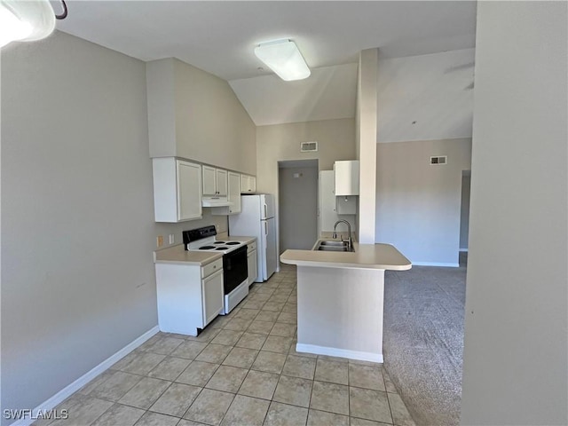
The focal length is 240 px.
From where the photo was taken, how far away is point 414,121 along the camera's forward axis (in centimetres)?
483

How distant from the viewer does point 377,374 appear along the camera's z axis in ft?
7.19

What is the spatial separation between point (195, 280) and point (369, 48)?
3.22 meters

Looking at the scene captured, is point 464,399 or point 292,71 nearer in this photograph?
point 464,399

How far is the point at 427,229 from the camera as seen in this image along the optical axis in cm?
553

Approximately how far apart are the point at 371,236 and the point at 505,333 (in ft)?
7.29

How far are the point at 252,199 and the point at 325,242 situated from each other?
65.2 inches

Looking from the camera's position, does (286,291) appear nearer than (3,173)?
No

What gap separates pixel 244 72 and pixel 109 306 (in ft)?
10.4

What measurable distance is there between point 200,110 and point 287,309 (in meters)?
2.96

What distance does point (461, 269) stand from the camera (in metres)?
5.21

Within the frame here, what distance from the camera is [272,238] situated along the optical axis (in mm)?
4926

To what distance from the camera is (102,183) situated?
2291mm

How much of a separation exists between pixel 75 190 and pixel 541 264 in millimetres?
2800

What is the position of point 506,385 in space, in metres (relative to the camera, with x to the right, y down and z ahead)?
(0.52, 0.40, 0.57)

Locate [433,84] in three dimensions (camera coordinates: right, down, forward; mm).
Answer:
(2359, -2023, 3844)

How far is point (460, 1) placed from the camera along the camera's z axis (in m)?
1.92

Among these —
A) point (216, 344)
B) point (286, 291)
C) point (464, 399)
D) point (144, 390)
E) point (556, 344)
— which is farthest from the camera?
point (286, 291)

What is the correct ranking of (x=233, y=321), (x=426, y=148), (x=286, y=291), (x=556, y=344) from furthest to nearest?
(x=426, y=148) → (x=286, y=291) → (x=233, y=321) → (x=556, y=344)

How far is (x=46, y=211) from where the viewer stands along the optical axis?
188 centimetres

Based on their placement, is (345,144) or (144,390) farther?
(345,144)

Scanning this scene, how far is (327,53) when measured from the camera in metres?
2.78

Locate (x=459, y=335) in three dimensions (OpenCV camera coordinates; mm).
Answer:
(1988, 1394, 2764)
